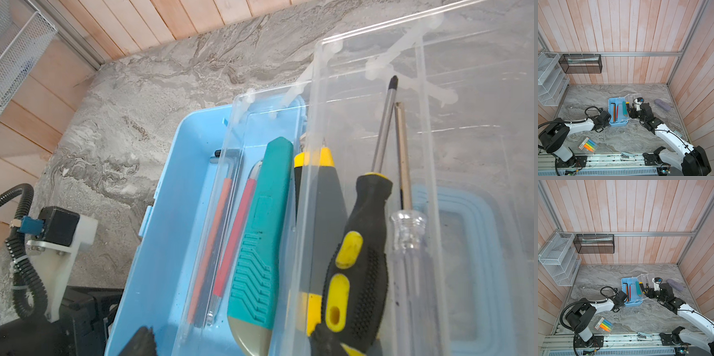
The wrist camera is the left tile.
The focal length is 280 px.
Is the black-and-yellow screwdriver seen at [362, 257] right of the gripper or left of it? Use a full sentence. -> To line up with the black-and-yellow screwdriver seen at [362, 257], the gripper must shift right.
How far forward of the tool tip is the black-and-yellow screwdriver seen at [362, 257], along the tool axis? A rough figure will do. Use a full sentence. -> Ignoring sideways offset, the black-and-yellow screwdriver seen at [362, 257] is ahead of the fingertips along the approach axis by 4 cm.
